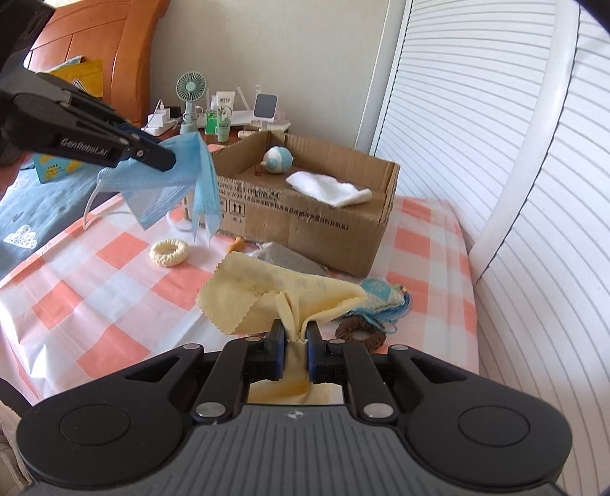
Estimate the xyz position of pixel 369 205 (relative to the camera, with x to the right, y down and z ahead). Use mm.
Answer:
(109, -86, 422)

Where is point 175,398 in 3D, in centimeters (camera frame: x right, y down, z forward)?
(-3.3, 3.7, 6.5)

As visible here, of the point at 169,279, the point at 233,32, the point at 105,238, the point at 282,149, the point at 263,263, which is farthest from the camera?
the point at 233,32

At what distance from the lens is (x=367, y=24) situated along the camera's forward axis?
71.9 centimetres

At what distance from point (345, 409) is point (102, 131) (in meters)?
0.168

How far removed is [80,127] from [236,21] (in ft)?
3.152

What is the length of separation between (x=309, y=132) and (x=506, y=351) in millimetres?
972

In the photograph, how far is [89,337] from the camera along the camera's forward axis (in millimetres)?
204

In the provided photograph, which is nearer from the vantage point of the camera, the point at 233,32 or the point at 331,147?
the point at 331,147

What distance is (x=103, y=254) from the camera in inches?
11.32

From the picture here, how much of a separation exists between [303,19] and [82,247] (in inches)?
37.89

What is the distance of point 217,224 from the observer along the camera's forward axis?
19.7cm

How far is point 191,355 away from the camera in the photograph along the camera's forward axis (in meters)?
0.085

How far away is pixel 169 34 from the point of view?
2.274 ft

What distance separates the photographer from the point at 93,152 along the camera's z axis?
11.5 cm

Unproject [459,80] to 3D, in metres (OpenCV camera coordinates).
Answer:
(0.356, -0.398, 0.458)

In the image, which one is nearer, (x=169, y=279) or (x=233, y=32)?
(x=169, y=279)

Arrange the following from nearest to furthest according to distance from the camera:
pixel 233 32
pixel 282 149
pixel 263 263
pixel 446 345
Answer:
pixel 263 263
pixel 446 345
pixel 282 149
pixel 233 32

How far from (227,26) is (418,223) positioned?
912 millimetres

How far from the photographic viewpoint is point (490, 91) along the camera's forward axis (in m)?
0.368

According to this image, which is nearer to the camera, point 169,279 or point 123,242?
point 169,279

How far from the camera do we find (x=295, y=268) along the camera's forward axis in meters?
0.276

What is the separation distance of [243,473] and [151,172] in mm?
208
